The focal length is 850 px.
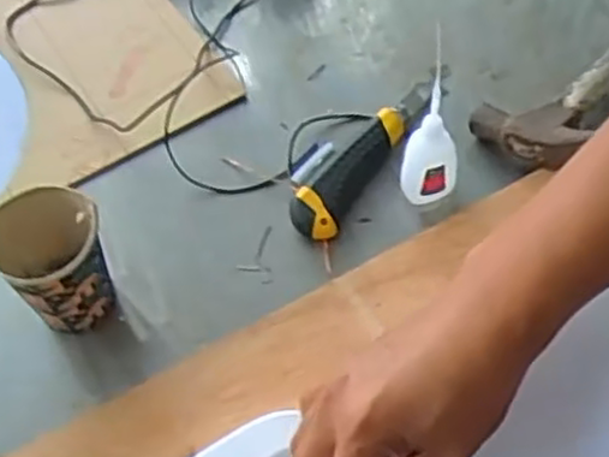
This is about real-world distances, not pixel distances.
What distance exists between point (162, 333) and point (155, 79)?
255mm

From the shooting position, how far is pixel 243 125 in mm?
716

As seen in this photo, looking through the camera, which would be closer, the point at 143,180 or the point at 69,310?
the point at 69,310

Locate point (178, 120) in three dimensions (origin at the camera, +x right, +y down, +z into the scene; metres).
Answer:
(-0.107, -0.091, 0.720)

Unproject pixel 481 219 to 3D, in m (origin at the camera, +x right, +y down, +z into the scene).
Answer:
(0.133, -0.007, 0.636)

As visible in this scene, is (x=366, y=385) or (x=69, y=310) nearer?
(x=366, y=385)

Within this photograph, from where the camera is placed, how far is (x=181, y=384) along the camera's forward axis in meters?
0.574

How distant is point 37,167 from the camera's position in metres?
0.707

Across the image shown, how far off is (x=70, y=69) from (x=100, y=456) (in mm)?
376

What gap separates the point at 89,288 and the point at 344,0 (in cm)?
39.0

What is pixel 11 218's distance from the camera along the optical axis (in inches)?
22.88

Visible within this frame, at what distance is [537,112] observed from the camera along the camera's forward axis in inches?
26.35

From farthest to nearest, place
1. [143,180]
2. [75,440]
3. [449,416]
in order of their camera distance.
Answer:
[143,180]
[75,440]
[449,416]

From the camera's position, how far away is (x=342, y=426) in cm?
38.7

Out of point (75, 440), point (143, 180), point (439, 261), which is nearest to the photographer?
point (75, 440)

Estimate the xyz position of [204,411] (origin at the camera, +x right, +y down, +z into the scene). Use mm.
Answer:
(-66, 121, 562)

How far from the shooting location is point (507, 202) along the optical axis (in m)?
0.642

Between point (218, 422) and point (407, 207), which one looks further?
point (407, 207)

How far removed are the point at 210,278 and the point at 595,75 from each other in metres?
0.348

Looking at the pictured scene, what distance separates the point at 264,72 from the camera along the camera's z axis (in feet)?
2.455

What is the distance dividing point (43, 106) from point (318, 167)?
25.8 cm

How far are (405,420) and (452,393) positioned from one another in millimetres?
25

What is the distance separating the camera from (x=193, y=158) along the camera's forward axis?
698mm
